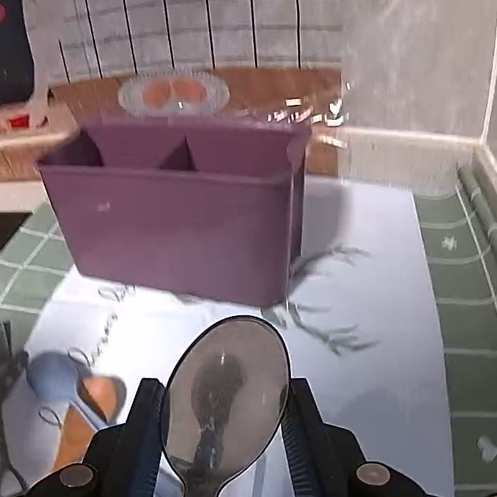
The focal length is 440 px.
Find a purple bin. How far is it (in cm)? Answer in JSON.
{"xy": [191, 207], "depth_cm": 26.9}
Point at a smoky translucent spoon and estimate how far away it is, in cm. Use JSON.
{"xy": [227, 391], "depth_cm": 11.4}
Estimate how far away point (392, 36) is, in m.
0.328
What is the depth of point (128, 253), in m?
0.318
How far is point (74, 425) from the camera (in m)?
0.250
